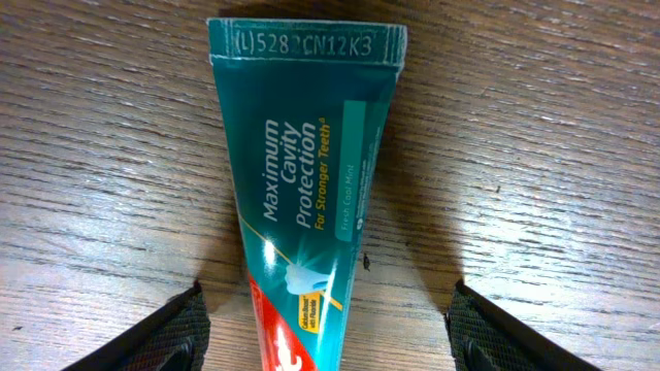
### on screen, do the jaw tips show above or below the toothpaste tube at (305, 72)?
The jaw tips appear below the toothpaste tube at (305, 72) in the frame.

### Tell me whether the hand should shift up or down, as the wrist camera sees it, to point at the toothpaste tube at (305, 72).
Nudge it up.

